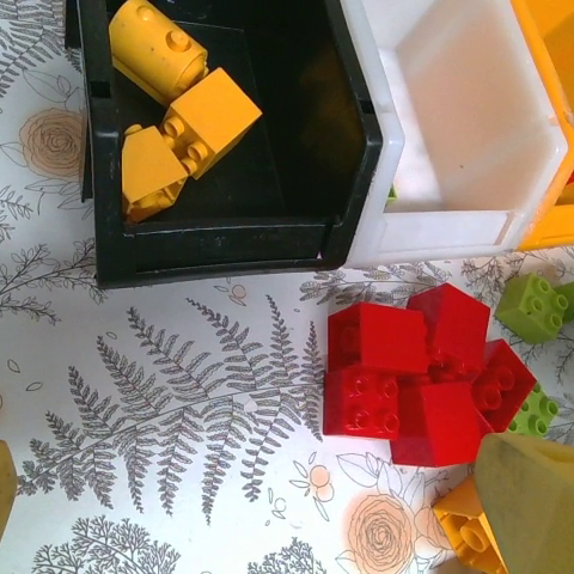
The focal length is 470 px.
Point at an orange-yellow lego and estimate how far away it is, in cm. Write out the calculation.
Pixel: (153, 172)
Opposite edges: (154, 127), (154, 213)
Apparent span = 213 − 127 = 86 px
True span ≈ 3.9 cm
Distance from the camera = focal length × true span / apparent span = 470 × 3.9 / 86 = 21.3 cm
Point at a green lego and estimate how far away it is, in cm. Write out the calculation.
Pixel: (531, 307)
Opposite edges: (514, 331), (550, 286)
Apparent span = √((550 − 514)² + (331 − 286)²) = 58 px
True span ≈ 3.5 cm
Distance from the camera = focal length × true span / apparent span = 470 × 3.5 / 58 = 28.4 cm
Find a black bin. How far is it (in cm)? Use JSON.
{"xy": [278, 206], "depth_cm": 26.1}
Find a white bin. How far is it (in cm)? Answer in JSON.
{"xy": [449, 66], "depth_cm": 29.7}
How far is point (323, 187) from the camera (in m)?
0.226
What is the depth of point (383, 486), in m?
0.238
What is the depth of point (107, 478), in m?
0.197
